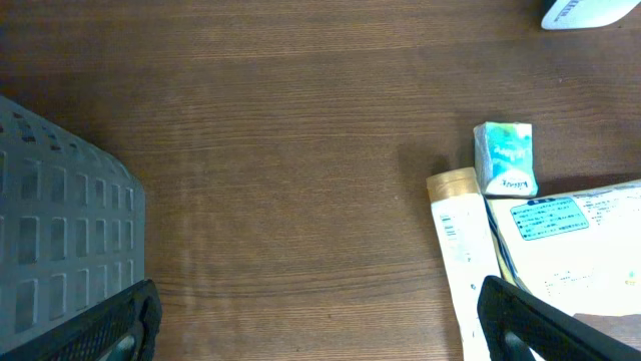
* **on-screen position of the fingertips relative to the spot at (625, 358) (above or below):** Above.
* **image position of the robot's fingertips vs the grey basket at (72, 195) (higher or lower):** Lower.
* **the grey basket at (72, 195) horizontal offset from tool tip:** Left: 177 millimetres.
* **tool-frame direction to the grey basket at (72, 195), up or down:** Down.
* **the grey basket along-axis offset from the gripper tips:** 130 millimetres.
